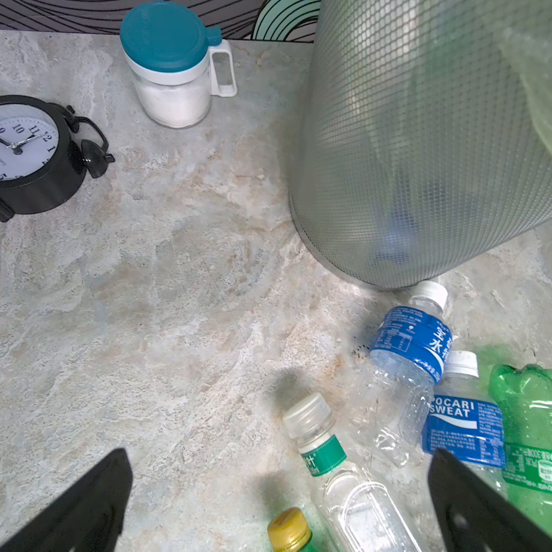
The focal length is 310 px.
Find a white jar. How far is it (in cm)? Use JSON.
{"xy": [168, 43], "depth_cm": 30.4}
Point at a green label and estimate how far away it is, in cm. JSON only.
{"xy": [542, 470], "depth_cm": 25.5}
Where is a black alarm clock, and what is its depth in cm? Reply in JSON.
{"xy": [8, 146], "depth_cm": 30.5}
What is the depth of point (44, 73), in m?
0.369
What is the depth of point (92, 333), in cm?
29.0
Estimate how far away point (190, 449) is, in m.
0.273
